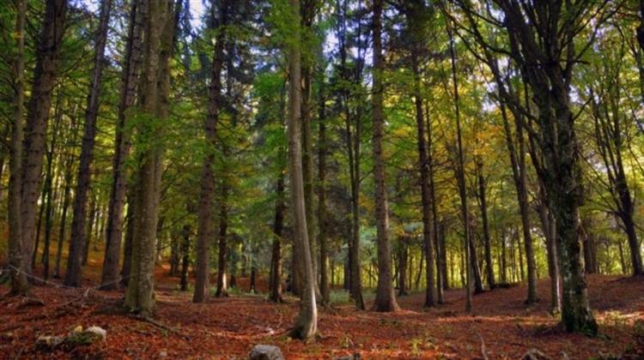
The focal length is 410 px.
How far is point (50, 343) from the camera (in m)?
5.059
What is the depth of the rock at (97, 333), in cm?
525.6
